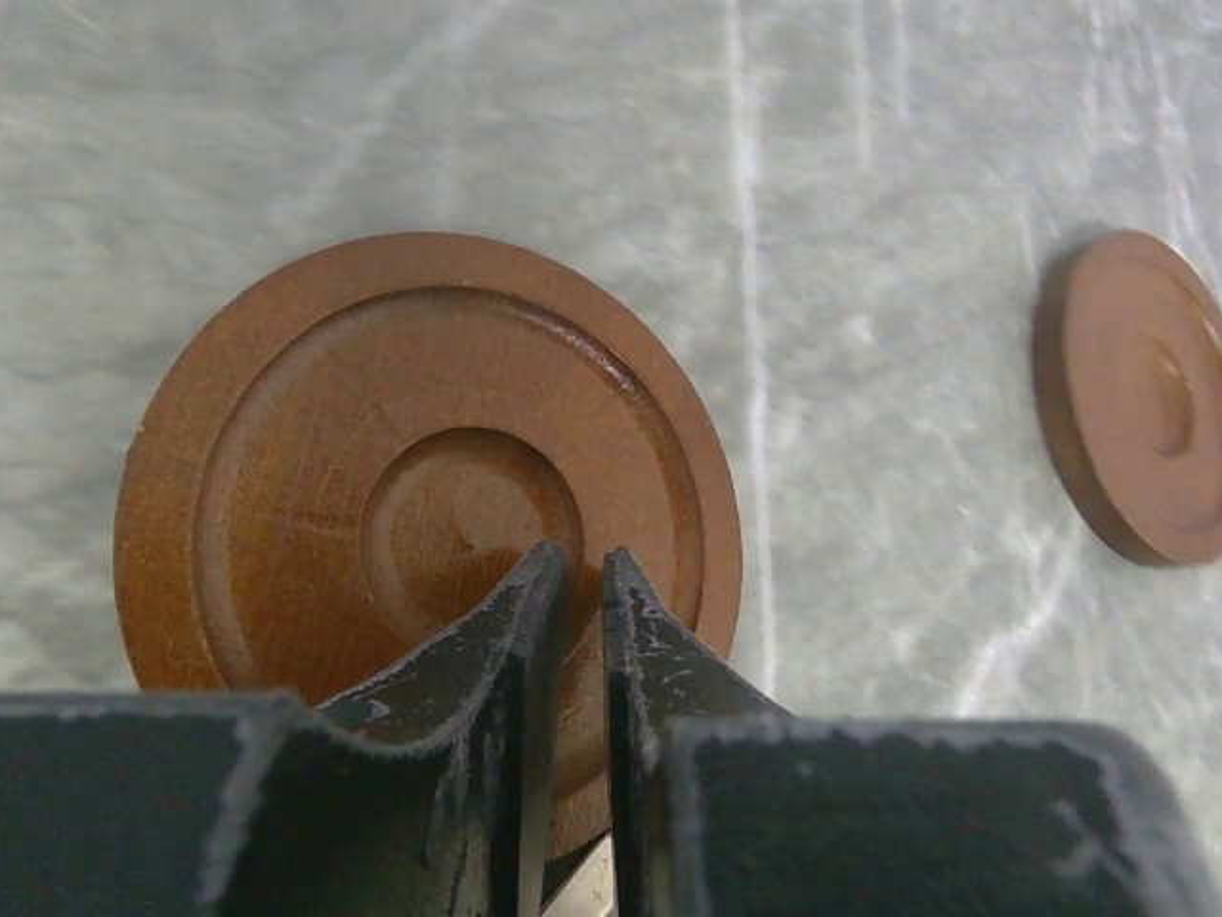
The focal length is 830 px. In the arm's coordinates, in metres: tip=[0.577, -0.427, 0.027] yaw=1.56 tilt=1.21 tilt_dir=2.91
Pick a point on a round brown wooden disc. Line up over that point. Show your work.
Round brown wooden disc: at (1144, 402)
Going straight down, the gripper lands at: (562, 565)
Error right in the image ≈ 0.195 m
Error up in the image ≈ 0.065 m
Image right, in the arm's axes = (cos(yaw), sin(yaw)) = (cos(1.56), sin(1.56)) = (0.011, 1.000)
Image up, in the arm's axes = (-sin(yaw), cos(yaw)) = (-1.000, 0.011)
Move = error right × image right + error up × image up = 0.195 × (0.011, 1.000) + 0.065 × (-1.000, 0.011) = (-0.063, 0.196) m
Goal = tip + move = (0.577, -0.427) + (-0.063, 0.196) = (0.514, -0.231) m
Length of the move = √((-0.063)² + 0.196²) = 0.206 m
Already lined up (within 0.02 m)? 0.206 ≥ 0.02, so no
